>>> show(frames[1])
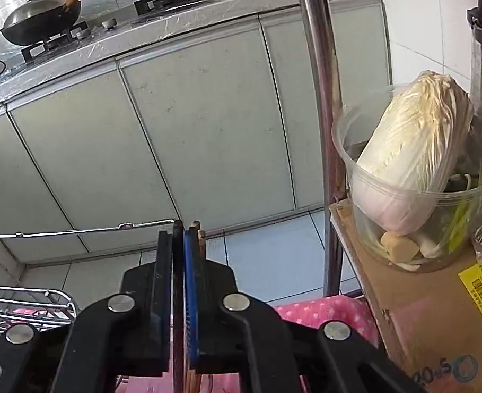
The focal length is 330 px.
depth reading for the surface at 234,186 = 1063 millimetres.
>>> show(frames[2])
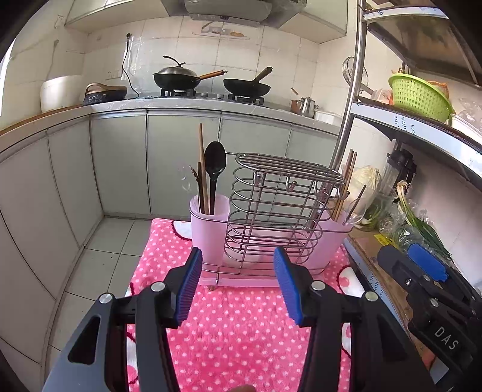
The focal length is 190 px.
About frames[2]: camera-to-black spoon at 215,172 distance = 280 millimetres.
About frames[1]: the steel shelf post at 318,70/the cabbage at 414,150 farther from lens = The steel shelf post.
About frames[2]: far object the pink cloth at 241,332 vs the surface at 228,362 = The pink cloth at 241,332.
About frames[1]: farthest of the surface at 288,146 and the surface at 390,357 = The surface at 288,146.
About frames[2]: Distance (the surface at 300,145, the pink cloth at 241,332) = 1007 millimetres.
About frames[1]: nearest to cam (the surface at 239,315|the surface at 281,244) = The surface at 239,315.
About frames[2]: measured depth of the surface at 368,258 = 403 millimetres.
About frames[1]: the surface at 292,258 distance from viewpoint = 1081 millimetres.
